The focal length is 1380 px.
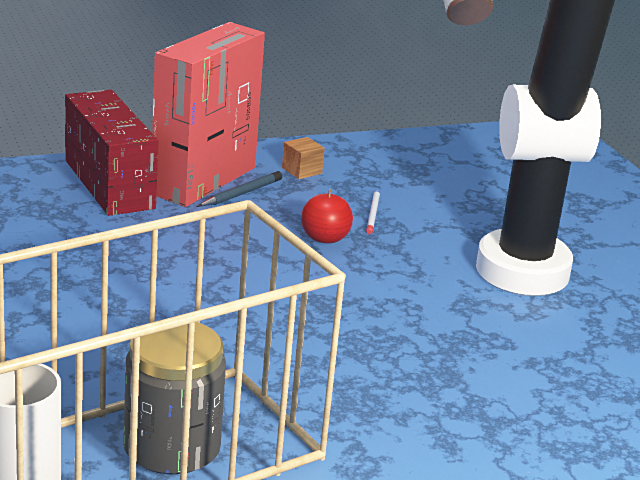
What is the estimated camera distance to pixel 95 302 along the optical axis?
4.861ft

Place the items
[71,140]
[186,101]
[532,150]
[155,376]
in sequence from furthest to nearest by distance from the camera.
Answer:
[71,140] > [186,101] > [532,150] > [155,376]

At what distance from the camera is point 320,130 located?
3725 millimetres

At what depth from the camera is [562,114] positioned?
4.870ft

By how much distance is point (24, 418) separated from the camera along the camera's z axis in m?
1.12

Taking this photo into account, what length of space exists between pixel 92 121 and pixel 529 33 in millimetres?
3126

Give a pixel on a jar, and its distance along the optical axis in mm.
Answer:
[170,399], 1188 mm

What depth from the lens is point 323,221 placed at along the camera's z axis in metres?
1.61

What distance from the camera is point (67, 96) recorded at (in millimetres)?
1734

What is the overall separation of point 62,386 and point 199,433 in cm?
19.2

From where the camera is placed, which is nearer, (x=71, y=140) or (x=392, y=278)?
(x=392, y=278)

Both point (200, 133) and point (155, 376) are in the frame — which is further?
point (200, 133)

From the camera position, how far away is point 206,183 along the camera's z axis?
67.76 inches

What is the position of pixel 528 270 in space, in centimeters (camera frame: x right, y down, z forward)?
(23.6, 3.5, 156.0)

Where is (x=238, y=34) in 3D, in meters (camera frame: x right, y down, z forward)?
(-0.101, -0.255, 1.711)

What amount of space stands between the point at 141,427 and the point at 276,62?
3.02m

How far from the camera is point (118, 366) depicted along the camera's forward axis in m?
1.38

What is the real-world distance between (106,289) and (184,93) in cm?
45.3
